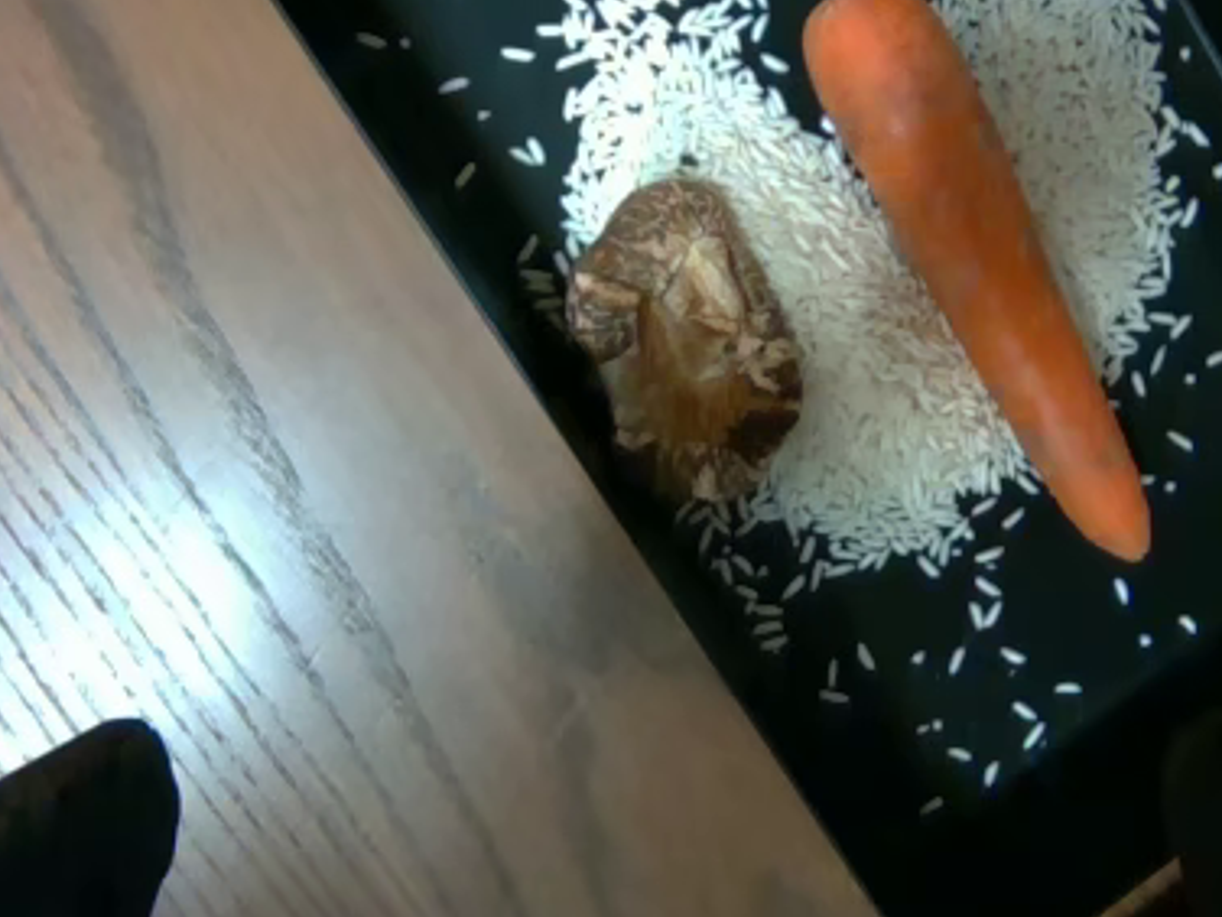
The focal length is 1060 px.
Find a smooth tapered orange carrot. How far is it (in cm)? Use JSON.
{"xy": [895, 82], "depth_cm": 20.9}
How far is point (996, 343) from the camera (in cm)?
22.2
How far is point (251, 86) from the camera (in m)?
0.22
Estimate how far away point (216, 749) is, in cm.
22.7
